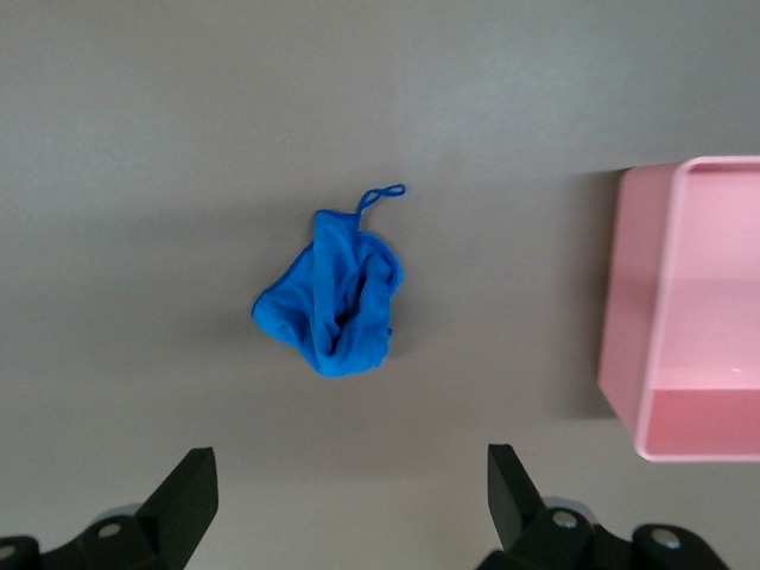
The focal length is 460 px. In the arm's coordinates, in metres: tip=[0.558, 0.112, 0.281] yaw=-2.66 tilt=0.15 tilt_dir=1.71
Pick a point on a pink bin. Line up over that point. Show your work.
Pink bin: pixel (679, 371)
Going straight down, the gripper lands at: (382, 278)
Offset right in the picture ≈ 0.297 m
Offset up in the picture ≈ -0.102 m
Picture right, in the arm's axes = (cos(yaw), sin(yaw)) = (cos(-2.66), sin(-2.66)) = (-0.886, -0.463)
Picture up, in the arm's axes = (-sin(yaw), cos(yaw)) = (0.463, -0.886)
Move = offset right × picture right + offset up × picture up = 0.297 × (-0.886, -0.463) + (-0.102) × (0.463, -0.886) = (-0.310, -0.047) m
Goal = tip + move = (0.558, 0.112) + (-0.310, -0.047) = (0.248, 0.065) m
Distance to move = √((-0.310)² + (-0.047)²) = 0.314 m
Lined up before moving (within 0.02 m)? 0.314 ≥ 0.02, so no
